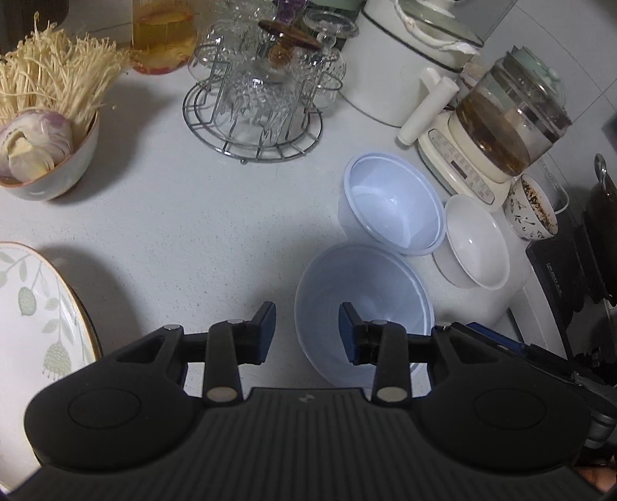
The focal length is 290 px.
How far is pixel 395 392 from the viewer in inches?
2.39

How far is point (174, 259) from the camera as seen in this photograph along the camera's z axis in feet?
0.717

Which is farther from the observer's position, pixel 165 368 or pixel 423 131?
pixel 423 131

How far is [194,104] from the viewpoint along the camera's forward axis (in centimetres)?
28.7

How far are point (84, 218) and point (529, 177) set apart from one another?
2.128ft

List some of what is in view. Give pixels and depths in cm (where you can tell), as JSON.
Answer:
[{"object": "leaf-patterned plate", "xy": [34, 308]}, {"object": "white bowl", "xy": [476, 241], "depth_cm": 33.4}]

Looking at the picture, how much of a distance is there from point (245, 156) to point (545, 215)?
0.532 metres

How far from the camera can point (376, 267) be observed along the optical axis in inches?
9.13

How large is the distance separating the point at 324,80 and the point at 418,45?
0.454 ft

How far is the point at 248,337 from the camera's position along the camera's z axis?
9.9 cm

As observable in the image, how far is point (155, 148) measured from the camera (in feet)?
0.842

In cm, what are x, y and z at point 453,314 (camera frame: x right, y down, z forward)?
(16.5, 8.3, 29.0)

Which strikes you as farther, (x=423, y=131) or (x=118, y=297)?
(x=423, y=131)

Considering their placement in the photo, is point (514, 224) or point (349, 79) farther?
point (514, 224)

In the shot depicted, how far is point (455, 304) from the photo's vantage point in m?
0.297

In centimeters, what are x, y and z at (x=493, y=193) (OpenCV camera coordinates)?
(28.4, -7.4, 37.1)

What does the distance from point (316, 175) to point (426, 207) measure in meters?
0.126

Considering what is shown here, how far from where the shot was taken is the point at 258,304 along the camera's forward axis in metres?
0.227
